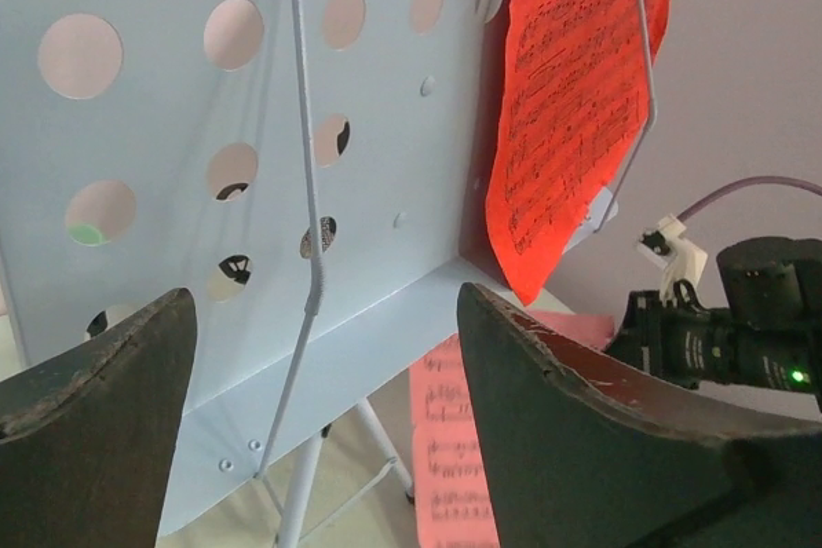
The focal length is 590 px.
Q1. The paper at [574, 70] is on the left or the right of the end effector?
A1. The paper at [574, 70]? right.

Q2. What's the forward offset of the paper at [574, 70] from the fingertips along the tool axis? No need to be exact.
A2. Approximately 0.19 metres.

